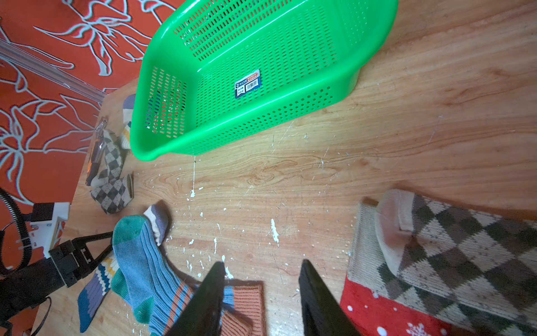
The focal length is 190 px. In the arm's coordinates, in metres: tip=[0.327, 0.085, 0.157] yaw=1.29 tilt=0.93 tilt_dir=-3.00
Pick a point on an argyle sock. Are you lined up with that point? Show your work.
Argyle sock: at (450, 247)
Spot straight below the gripper: (325, 254)
Gap right in the image ~ 0.106 m
Gap up in the image ~ 0.010 m
Image right, in the arm's axes = (cos(yaw), sin(yaw)) = (cos(1.29), sin(1.29)) = (0.277, 0.961)
Image up, in the arm's axes = (-sin(yaw), cos(yaw)) = (-0.961, 0.277)
Move = gap right * image right + gap up * image up = 0.106 * (0.277, 0.961) + 0.010 * (-0.961, 0.277) = (0.020, 0.105) m
New position = tip + move = (0.327, 0.085) + (0.020, 0.105) = (0.347, 0.190) m
Distance to move = sqrt(0.020**2 + 0.105**2) = 0.107 m
Lined up (within 0.02 m)? 0.107 >= 0.02, so no
